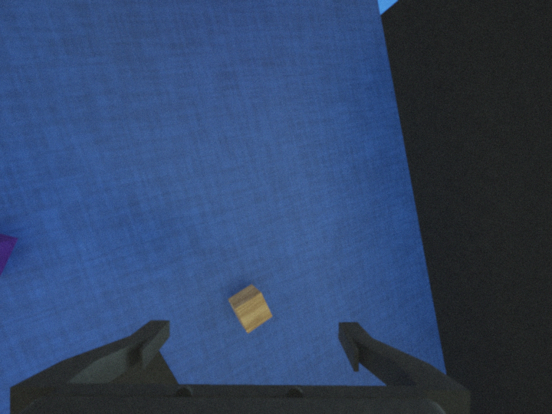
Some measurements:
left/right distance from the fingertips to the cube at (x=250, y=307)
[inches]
Roughly 0.4 in to the left for the cube at (x=250, y=307).
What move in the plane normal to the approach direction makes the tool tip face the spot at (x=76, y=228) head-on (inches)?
About 5.8 in to the left and 1.9 in up.
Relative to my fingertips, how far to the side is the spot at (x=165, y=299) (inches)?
For the spot at (x=165, y=299): 3.5 in to the left.
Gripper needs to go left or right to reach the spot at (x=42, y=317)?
That's left.
